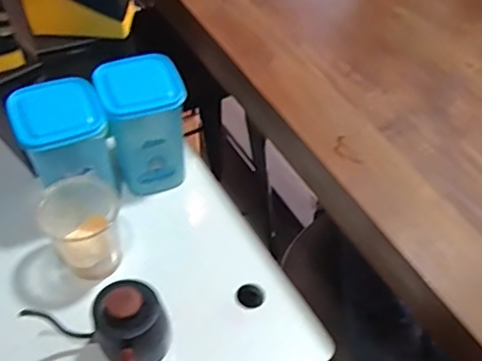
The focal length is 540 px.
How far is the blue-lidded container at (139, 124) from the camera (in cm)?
69.1
